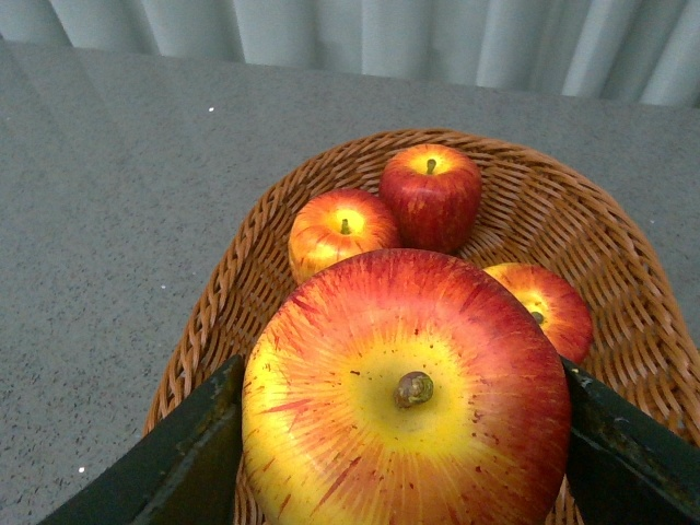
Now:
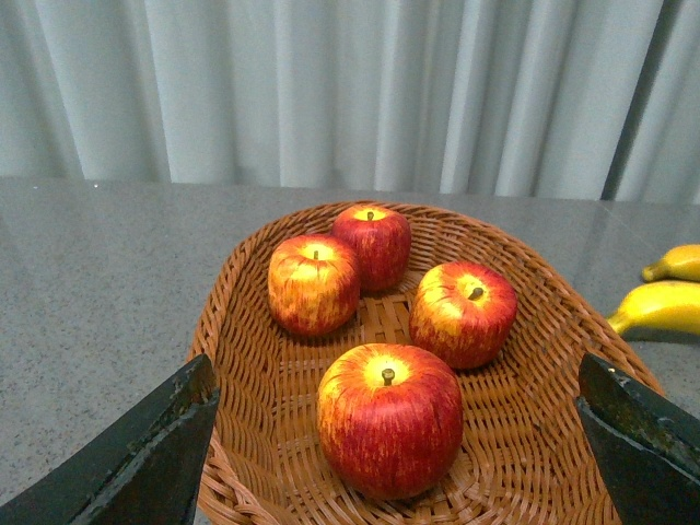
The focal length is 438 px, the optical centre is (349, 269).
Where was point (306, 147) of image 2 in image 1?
[396, 25]
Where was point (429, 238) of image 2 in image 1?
[512, 191]
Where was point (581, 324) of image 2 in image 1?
[673, 392]
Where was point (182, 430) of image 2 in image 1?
on the gripper
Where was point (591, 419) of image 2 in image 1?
on the gripper
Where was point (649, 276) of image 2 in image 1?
out of view
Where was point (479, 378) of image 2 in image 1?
hidden
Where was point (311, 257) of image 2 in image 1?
[336, 229]
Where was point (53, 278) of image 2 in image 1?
[109, 187]
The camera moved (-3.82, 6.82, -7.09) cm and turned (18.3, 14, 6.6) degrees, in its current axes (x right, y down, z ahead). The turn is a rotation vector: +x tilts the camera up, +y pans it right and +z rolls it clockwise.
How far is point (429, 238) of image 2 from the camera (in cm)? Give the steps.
Match in image 1: (512, 191)
Lens distortion: small
Without the rotation = (512, 191) rotated by (-18.3, -14, -6.6) degrees = (395, 322)
Parallax in y = 322 − 238 = 84 px
Pixels from centre = 322 − 269 = 53 px
Depth = (focal length × move down − pixels from centre × move ahead) ÷ parallax = (438 × 6.82 − 53 × (-7.09)) ÷ 84 = (2987.16 − (-375.77)) ÷ 84 = 3362.93 ÷ 84 = 40.0 cm
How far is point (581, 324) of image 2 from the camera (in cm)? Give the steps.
Match in image 1: (673, 392)
Lens distortion: small
Without the rotation = (673, 392) rotated by (-18.3, -14, -6.6) degrees = (578, 497)
Parallax in y = 497 − 324 = 173 px
Pixels from centre = 497 − 269 = 228 px
Depth = (focal length × move down − pixels from centre × move ahead) ÷ parallax = (438 × 6.82 − 228 × (-7.09)) ÷ 173 = (2987.16 − (-1616.52)) ÷ 173 = 4603.68 ÷ 173 = 26.6 cm
